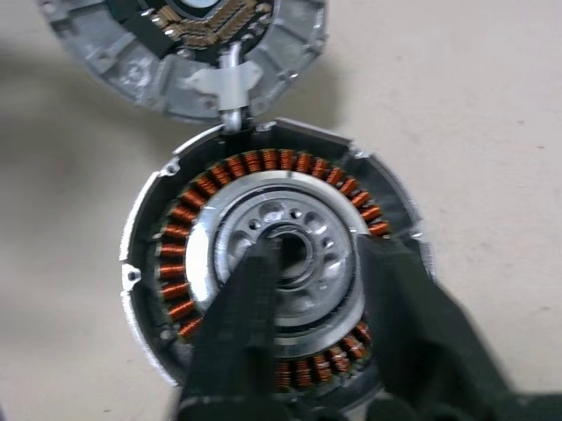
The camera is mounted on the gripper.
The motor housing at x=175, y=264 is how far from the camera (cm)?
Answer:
about 10.3 centimetres
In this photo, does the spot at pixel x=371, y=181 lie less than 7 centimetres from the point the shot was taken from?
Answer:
no
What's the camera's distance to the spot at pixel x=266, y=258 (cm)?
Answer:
about 9.0 centimetres
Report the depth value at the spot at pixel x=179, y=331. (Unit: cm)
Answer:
about 9.8 centimetres
